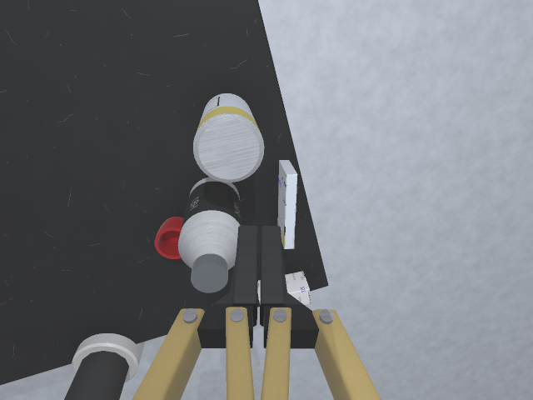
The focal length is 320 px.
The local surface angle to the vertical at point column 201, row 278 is 90°.
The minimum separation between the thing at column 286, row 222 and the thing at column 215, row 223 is 4.9 cm.
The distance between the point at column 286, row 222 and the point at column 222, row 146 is 15.3 cm.
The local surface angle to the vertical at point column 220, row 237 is 30°.
